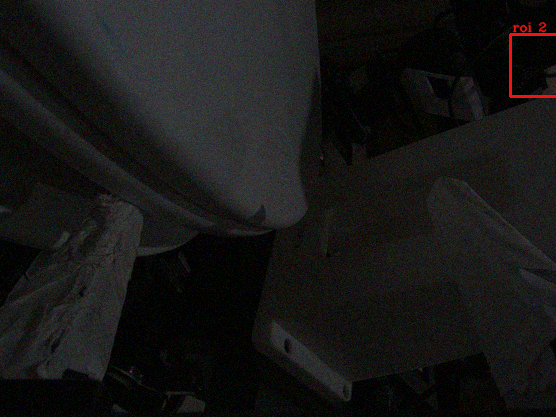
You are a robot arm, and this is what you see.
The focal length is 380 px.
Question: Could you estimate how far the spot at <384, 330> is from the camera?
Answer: 289 millimetres

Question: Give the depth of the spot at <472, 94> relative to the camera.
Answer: 553 millimetres

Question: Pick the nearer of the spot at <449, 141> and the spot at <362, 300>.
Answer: the spot at <362, 300>

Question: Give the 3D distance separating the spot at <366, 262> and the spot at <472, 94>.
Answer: 395 millimetres

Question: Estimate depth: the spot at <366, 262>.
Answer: 287 millimetres

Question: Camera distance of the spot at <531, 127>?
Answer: 279 millimetres

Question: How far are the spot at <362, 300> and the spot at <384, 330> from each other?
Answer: 39 millimetres

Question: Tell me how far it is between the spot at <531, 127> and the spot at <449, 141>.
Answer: 56 millimetres

